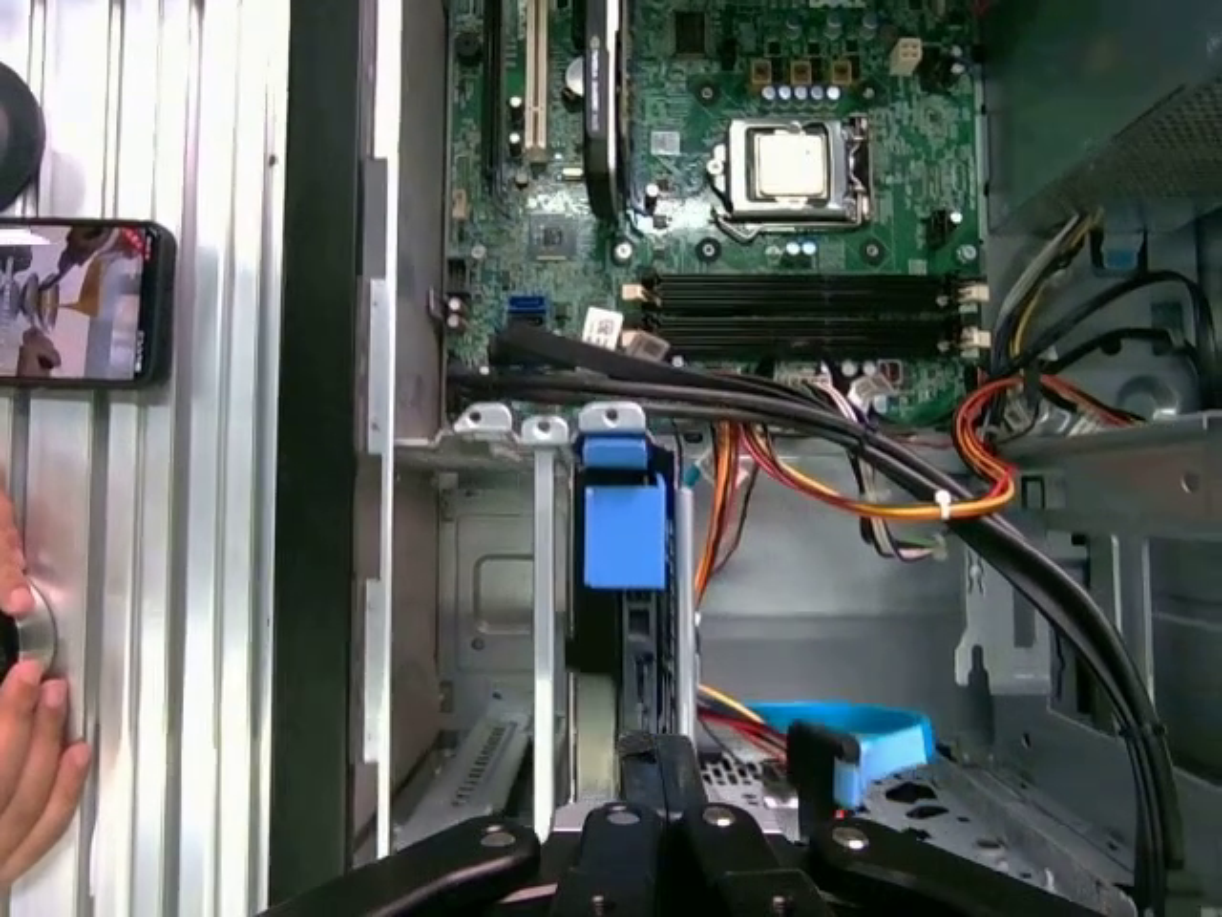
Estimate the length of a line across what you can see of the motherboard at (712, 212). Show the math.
Real size ≈ 24.5 cm
Edge pixels: (449, 212), (980, 212)
Apparent size = 980 - 449 = 531 px
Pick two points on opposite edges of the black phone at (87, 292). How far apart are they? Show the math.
Real size ≈ 8.0 cm
Edge pixels: (87, 218), (87, 386)
Apparent size = 386 - 218 = 168 px
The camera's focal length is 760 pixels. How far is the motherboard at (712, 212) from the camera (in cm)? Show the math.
Depth = focal length × real size / apparent size = 760 × 24.5 / 531 = 35.1 cm
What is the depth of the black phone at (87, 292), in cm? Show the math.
Depth = focal length × real size / apparent size = 760 × 8.0 / 168 = 36.2 cm
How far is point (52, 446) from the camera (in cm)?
36.2
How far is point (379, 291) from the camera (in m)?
0.19
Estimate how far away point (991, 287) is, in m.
0.35
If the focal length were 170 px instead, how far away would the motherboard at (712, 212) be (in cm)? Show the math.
Depth = focal length × real size / apparent size = 170 × 24.5 / 531 = 7.8 cm
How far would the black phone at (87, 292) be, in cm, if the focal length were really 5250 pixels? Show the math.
Depth = focal length × real size / apparent size = 5250 × 8.0 / 168 = 250.0 cm
